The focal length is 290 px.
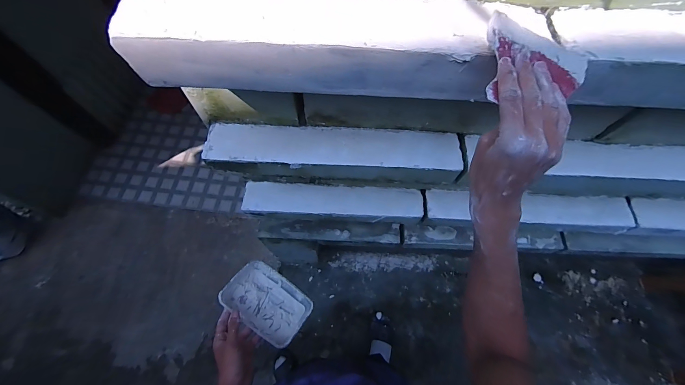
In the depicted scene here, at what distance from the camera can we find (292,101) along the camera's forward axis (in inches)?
22.18

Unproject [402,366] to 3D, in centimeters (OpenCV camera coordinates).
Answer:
(28.2, 82.7, 136.8)

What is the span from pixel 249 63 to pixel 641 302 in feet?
7.101

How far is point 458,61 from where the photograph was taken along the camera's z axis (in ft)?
1.119

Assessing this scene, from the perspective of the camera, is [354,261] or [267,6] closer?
[267,6]

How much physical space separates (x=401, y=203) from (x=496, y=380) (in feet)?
1.753

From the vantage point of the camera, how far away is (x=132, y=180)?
1.755 m

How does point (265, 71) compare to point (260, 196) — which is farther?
point (260, 196)

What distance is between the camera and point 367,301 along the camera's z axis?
1.479 meters

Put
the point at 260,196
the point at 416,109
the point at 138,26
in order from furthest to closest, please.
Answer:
the point at 260,196, the point at 416,109, the point at 138,26

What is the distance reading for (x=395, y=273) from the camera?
1535mm

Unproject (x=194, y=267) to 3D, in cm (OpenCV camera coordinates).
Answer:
(-79.8, 40.3, 155.9)

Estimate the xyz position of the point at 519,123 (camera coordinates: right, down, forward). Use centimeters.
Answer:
(16.5, -6.5, 26.9)

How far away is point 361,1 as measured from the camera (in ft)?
1.192

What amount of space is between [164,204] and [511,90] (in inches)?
73.26

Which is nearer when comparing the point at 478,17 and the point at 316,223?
the point at 478,17

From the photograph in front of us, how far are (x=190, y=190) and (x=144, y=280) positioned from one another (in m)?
0.544

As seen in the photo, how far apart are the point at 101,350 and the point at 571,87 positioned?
1.938 meters

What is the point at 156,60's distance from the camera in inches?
14.05

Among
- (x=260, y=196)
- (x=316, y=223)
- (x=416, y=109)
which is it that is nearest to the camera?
(x=416, y=109)

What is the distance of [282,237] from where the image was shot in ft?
3.524

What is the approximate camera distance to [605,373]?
1361 millimetres

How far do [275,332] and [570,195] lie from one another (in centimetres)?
92.6
